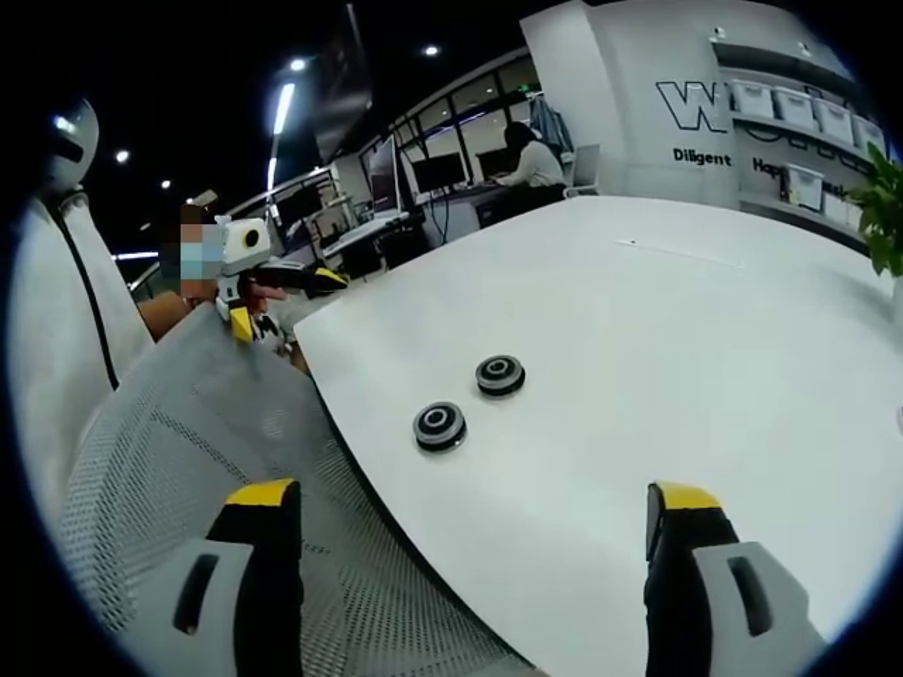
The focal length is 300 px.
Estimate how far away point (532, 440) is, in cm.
21.6
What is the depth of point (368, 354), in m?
0.395
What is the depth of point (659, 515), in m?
0.072
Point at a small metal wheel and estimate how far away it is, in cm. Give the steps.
Position in the image: (440, 429)
Edges: (415, 434), (464, 418)
Size in the image = sqrt((464 - 415)^2 + (434 - 418)^2) = 52 px
True size ≈ 4.1 cm
Depth = focal length * true size / size in the image = 300 * 4.1 / 52 = 23.7 cm
